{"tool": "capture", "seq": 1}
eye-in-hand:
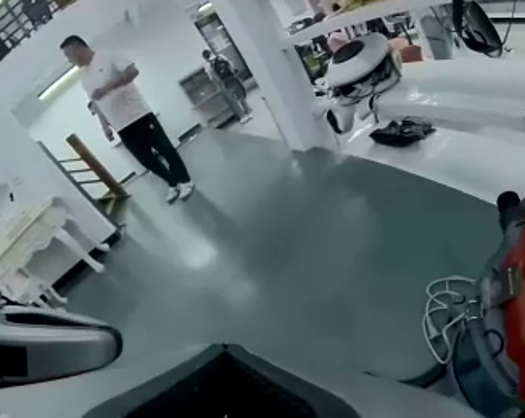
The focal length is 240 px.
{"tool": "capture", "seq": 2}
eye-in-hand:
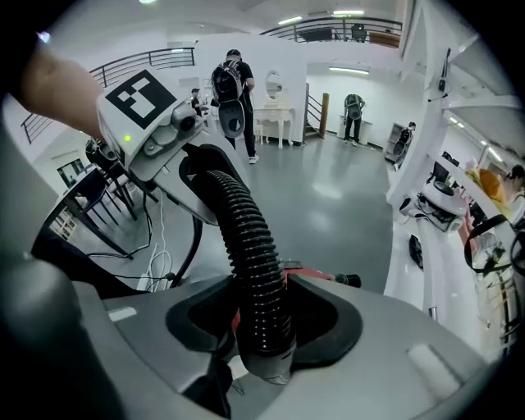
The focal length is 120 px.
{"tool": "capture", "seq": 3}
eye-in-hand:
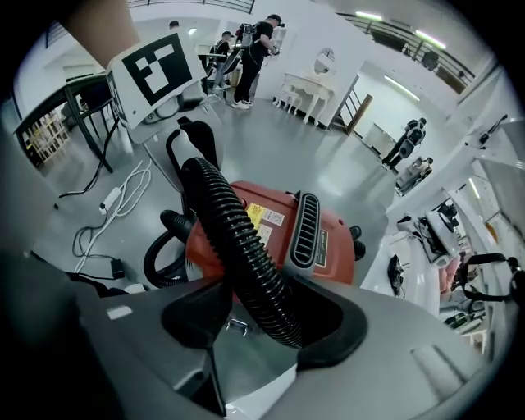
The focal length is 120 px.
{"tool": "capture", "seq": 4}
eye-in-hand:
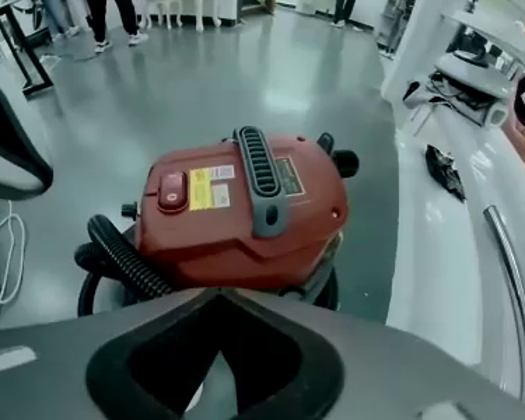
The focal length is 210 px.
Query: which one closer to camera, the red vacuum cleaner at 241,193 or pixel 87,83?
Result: The red vacuum cleaner at 241,193 is in front.
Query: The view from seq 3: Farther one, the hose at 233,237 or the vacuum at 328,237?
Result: The vacuum is more distant.
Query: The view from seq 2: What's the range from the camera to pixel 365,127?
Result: 2.64 metres, roughly.
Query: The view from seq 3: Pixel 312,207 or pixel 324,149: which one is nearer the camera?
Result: Looks like pixel 312,207.
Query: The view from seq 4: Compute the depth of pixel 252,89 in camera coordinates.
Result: Around 1.19 metres.
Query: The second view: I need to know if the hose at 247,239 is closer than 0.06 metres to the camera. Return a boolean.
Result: false
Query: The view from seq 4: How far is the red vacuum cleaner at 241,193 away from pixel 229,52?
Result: Around 1.85 metres.
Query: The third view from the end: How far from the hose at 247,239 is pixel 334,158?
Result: Roughly 2.46 metres.
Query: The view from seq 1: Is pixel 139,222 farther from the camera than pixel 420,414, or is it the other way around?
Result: The farther one is pixel 139,222.
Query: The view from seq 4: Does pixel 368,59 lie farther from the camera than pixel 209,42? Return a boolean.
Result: true
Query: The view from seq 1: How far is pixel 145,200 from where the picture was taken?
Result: The camera is 2.77 metres from pixel 145,200.
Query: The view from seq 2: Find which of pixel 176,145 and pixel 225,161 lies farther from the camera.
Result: Pixel 225,161 is deeper.
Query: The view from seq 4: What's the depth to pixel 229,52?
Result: The depth is 1.51 metres.
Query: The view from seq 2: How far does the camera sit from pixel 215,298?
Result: Looks like 0.07 metres.
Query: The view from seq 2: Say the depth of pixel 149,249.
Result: Approximately 0.81 metres.
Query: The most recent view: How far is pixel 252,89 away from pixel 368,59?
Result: Roughly 1.71 metres in a straight line.
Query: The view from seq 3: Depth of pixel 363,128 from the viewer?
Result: Roughly 2.82 metres from the viewpoint.
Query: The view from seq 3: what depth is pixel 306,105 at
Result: That's 1.93 metres.
